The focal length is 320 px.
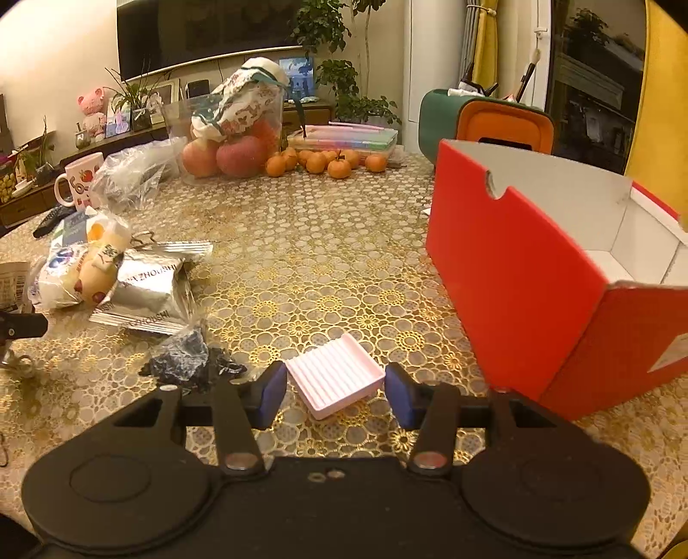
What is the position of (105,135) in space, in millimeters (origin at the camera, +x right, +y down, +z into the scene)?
(-1485, -1014, 1467)

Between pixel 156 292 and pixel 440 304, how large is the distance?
0.215 meters

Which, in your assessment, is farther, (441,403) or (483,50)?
(483,50)

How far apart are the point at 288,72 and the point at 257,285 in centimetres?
179.3

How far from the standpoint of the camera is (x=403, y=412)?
0.098 m

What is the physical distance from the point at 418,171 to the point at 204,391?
47.7 centimetres

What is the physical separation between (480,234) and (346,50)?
5.650ft

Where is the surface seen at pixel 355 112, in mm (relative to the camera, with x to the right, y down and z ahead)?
(92, -905, 1428)

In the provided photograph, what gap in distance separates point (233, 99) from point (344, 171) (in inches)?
8.55

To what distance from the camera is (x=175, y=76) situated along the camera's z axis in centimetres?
141.6

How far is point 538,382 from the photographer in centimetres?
12.3

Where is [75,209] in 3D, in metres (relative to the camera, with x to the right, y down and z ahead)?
(-0.504, -0.162, 0.448)

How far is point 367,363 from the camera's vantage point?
5.85 inches

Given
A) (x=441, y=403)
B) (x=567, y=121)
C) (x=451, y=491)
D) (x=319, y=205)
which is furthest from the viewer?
(x=567, y=121)

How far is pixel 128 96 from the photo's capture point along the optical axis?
4.360 ft

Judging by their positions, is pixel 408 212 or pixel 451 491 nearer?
pixel 451 491

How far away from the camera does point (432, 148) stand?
44.0cm

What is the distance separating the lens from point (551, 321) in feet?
0.382

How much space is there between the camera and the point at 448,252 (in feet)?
0.801

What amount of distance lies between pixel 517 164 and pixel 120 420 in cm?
32.9

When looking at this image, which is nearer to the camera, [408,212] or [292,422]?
[292,422]

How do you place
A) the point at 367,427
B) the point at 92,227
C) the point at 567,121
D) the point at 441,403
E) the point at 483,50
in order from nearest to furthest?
the point at 441,403 < the point at 367,427 < the point at 92,227 < the point at 483,50 < the point at 567,121

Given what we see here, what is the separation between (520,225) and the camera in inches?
5.52
